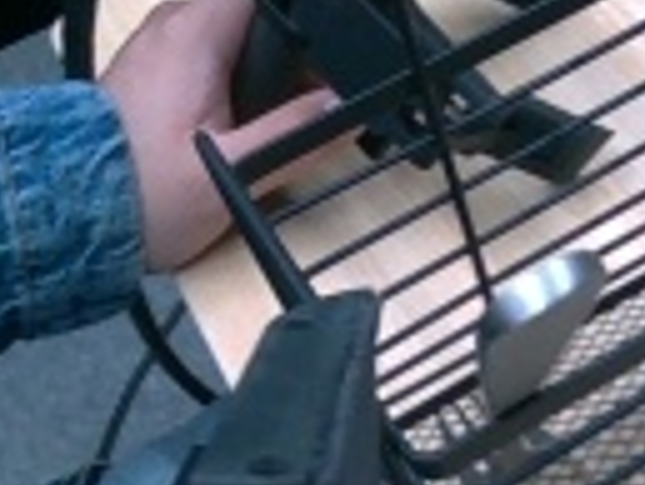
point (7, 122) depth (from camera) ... 35 centimeters
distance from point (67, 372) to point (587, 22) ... 100 centimeters
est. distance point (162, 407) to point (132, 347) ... 10 centimeters
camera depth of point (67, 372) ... 130 centimeters
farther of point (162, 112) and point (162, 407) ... point (162, 407)
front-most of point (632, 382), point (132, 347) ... point (632, 382)
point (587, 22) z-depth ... 41 centimeters
